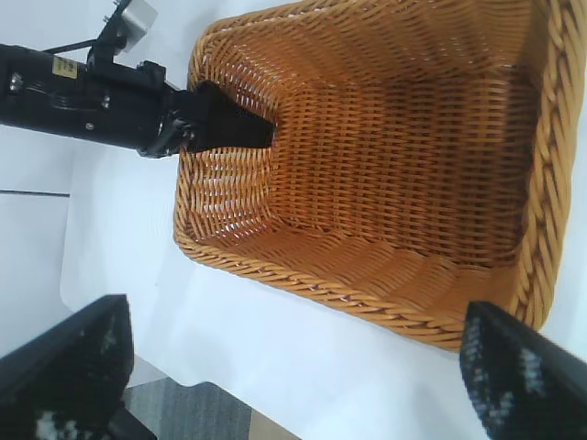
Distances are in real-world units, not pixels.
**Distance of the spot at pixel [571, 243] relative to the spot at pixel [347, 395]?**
The distance is about 0.214 meters.

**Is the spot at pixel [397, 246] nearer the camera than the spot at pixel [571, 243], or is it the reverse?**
The spot at pixel [571, 243] is in front.

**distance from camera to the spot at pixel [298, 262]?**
The spot at pixel [298, 262] sits about 0.323 meters away.

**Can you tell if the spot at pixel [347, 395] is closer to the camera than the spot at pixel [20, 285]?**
Yes.

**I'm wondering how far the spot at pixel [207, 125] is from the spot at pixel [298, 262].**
The distance is about 0.124 meters.

